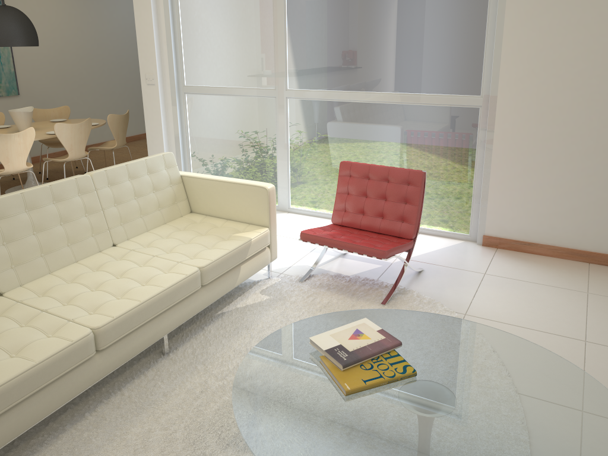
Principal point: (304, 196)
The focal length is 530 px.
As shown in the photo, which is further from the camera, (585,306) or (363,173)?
(363,173)

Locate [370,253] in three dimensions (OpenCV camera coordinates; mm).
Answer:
(442, 376, 3511)

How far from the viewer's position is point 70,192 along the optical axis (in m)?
3.25

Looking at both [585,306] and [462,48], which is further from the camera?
[462,48]

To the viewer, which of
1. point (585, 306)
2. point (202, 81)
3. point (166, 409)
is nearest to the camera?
point (166, 409)

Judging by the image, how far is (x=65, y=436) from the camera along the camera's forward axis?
2.40 m

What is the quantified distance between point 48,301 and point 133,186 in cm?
113

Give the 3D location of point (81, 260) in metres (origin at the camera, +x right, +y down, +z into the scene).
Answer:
(-1.37, 0.39, 3.24)

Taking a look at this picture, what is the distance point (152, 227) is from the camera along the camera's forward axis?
12.3ft

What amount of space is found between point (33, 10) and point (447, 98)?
20.8 feet

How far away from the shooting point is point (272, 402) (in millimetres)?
2014

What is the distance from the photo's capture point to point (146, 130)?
599cm

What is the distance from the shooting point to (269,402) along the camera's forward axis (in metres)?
2.01

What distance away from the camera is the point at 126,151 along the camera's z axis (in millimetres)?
8744

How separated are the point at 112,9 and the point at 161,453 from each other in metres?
8.28

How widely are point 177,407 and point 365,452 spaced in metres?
1.17

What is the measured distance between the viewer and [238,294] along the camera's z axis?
3738 millimetres

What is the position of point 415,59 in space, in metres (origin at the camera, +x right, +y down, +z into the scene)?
(0.96, -1.18, 4.50)

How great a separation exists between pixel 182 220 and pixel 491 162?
254 centimetres

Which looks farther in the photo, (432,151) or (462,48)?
(432,151)

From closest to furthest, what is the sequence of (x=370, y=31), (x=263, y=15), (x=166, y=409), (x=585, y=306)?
1. (x=166, y=409)
2. (x=585, y=306)
3. (x=370, y=31)
4. (x=263, y=15)

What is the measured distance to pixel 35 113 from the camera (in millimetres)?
7133

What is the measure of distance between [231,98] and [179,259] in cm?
267
